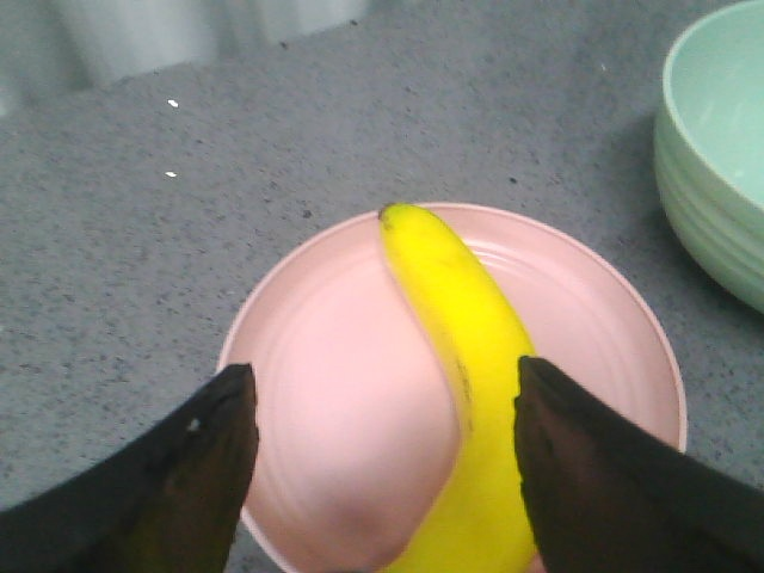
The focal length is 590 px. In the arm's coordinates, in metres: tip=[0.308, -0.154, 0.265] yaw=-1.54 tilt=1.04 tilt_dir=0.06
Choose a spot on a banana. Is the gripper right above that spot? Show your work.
Banana: pixel (475, 530)
Where the gripper would land: below the picture
Offset right in the picture ≈ 0.031 m
Offset up in the picture ≈ 0.008 m
Picture right, in the arm's axes = (cos(yaw), sin(yaw)) = (cos(-1.54), sin(-1.54)) = (0.031, -1.000)
Picture up, in the arm's axes = (-sin(yaw), cos(yaw)) = (1.000, 0.031)
Move = offset right × picture right + offset up × picture up = 0.031 × (0.031, -1.000) + 0.008 × (1.000, 0.031) = (0.009, -0.031) m
New position = tip + move = (0.308, -0.154) + (0.009, -0.031) = (0.317, -0.185) m
Distance to move = √(0.009² + (-0.031)²) = 0.032 m
Lined up (within 0.02 m)? 0.032 ≥ 0.02, so no
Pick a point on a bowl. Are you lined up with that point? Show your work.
Bowl: pixel (709, 119)
Where the gripper would land: below the picture
Offset right in the picture ≈ 0.176 m
Offset up in the picture ≈ 0.219 m
Picture right, in the arm's axes = (cos(yaw), sin(yaw)) = (cos(-1.54), sin(-1.54)) = (0.031, -1.000)
Picture up, in the arm's axes = (-sin(yaw), cos(yaw)) = (1.000, 0.031)
Move = offset right × picture right + offset up × picture up = 0.176 × (0.031, -1.000) + 0.219 × (1.000, 0.031) = (0.224, -0.169) m
New position = tip + move = (0.308, -0.154) + (0.224, -0.169) = (0.532, -0.323) m
Distance to move = √(0.224² + (-0.169)²) = 0.281 m
Lined up (within 0.02 m)? 0.281 ≥ 0.02, so no
